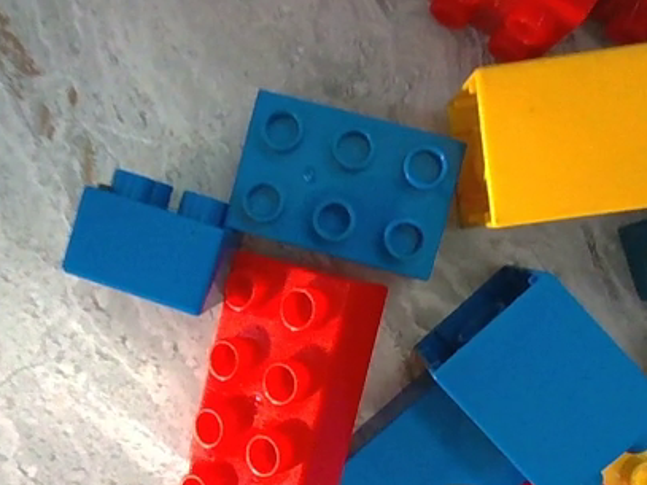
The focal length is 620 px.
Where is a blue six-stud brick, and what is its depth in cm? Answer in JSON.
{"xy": [345, 185], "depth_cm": 13.7}
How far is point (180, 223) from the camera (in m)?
0.128
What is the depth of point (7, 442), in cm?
16.8
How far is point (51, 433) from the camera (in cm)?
16.7
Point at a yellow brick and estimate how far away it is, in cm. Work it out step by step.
Location: (576, 128)
Edges: (559, 57), (580, 216)
Span in pixels = √((580 - 559)² + (216 - 57)²) = 160 px
True span ≈ 3.1 cm
Depth = focal length · true span / span in pixels = 620 · 3.1 / 160 = 12.0 cm
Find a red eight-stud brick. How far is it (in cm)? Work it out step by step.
Location: (282, 406)
Edges: (202, 393), (351, 430)
Span in pixels = √((351 - 202)² + (430 - 393)²) = 154 px
True span ≈ 3.6 cm
Depth = focal length · true span / span in pixels = 620 · 3.6 / 154 = 14.5 cm
